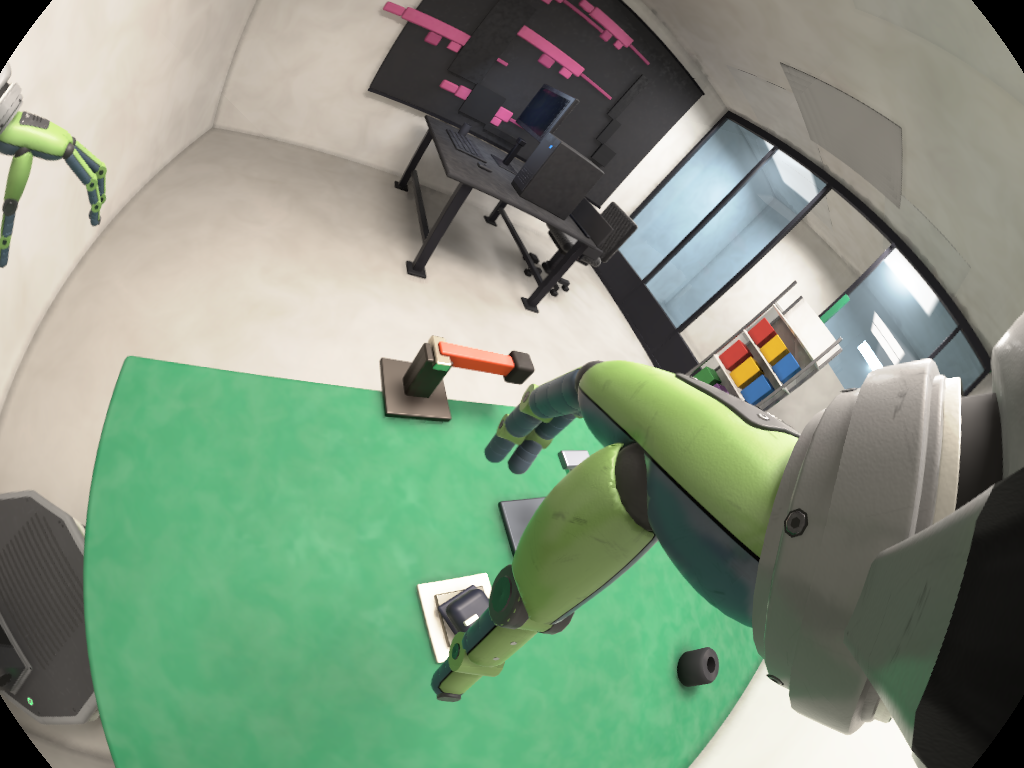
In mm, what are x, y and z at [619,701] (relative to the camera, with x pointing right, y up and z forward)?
(173, -511, 404)

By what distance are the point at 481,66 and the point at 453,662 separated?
359.4 cm

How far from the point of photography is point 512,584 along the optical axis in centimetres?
9.6

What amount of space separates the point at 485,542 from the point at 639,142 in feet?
14.199

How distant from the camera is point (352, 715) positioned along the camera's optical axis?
0.240 m

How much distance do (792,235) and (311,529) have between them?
260.03 inches

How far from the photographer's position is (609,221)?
3.106 metres

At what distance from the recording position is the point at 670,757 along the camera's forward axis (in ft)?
1.155

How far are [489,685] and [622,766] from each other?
0.991 ft

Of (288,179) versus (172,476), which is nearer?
(172,476)

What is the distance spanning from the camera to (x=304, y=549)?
334 mm

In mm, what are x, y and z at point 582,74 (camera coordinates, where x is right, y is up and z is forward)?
(670, 2941, 2499)

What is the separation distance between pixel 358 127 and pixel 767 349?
4003 millimetres

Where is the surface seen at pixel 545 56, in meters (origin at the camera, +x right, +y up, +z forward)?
(0.301, 2.946, 2.295)

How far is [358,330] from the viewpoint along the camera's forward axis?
5.555 ft

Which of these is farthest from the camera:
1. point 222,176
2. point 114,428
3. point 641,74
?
point 641,74

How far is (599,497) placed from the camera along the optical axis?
7.7cm

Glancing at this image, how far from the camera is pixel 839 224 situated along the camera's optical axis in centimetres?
283.0

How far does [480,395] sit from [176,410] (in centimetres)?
164.1

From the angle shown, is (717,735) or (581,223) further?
(581,223)

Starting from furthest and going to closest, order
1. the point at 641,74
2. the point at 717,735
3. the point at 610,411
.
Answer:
1. the point at 641,74
2. the point at 717,735
3. the point at 610,411

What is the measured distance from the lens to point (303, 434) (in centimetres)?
41.7

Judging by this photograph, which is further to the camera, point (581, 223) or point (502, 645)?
point (581, 223)
